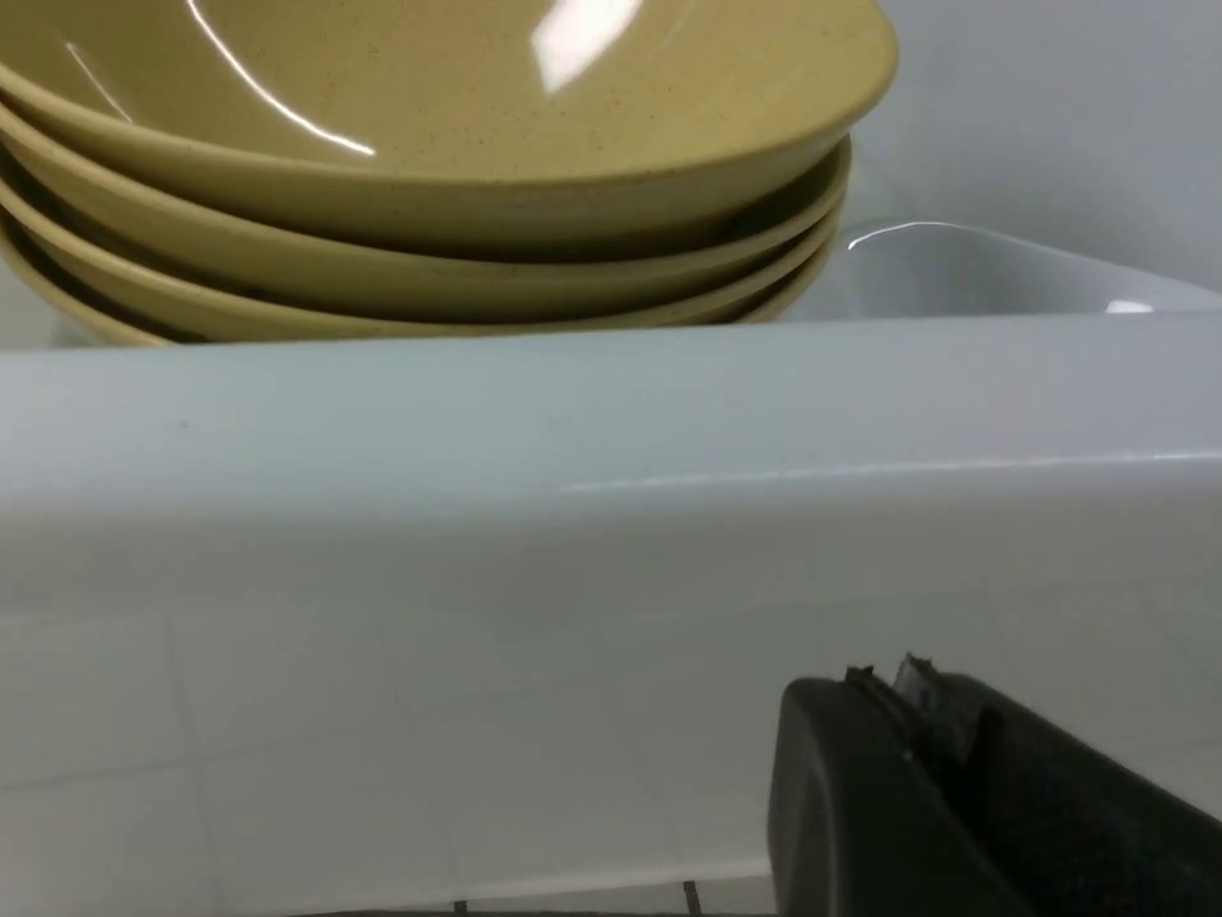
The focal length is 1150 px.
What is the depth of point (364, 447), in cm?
11.8
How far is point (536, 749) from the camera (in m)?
0.175
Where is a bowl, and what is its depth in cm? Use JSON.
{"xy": [470, 129], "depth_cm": 36.6}
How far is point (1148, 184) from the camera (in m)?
0.354
